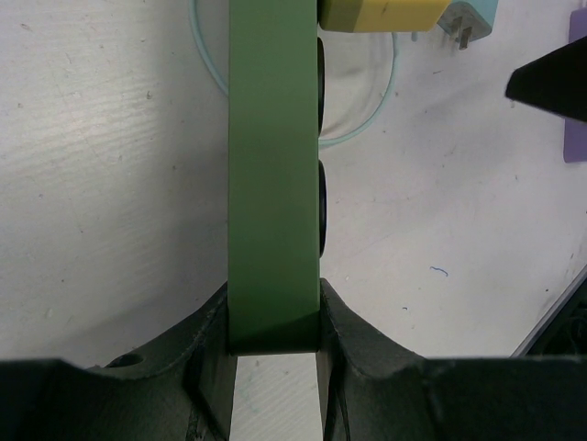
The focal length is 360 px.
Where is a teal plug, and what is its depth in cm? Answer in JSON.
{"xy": [468, 20], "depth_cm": 24.1}
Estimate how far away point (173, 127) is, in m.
0.15
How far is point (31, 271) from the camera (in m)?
0.13
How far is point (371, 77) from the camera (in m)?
0.22
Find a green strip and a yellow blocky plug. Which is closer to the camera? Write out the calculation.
Green strip: at (273, 302), depth ≈ 10.9 cm
Yellow blocky plug: at (341, 16), depth ≈ 12.9 cm
Compare the depths: 10.9 < 12.9
Closer: green strip
